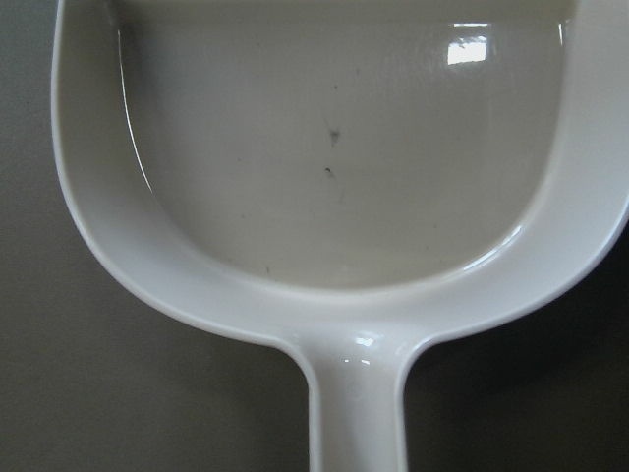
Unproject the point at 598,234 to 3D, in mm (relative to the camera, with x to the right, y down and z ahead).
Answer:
(109, -2, 176)

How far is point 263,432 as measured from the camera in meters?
0.203

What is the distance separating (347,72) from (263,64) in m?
0.038

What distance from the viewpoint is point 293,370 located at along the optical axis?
20.5 centimetres

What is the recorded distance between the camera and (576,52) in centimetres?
20.5

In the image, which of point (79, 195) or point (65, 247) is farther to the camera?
point (65, 247)

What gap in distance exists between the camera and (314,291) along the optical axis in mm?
201

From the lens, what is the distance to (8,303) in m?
0.209

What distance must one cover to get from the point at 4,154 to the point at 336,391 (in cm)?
18.6

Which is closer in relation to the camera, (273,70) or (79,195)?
(79,195)

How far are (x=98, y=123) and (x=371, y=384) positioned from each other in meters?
0.158

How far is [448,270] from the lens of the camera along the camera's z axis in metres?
0.202

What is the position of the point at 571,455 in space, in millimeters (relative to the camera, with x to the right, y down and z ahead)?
(113, 96, 200)

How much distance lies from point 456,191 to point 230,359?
12.6 centimetres

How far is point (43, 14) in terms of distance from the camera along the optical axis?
8.56 inches

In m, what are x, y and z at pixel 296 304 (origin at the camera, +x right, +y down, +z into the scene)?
(-0.008, 0.028, 0.194)

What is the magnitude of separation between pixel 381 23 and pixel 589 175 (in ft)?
0.367

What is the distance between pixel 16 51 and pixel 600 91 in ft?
0.873

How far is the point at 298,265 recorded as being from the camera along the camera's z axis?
204 millimetres

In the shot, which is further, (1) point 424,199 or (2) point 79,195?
(1) point 424,199

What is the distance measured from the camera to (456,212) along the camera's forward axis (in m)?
0.204
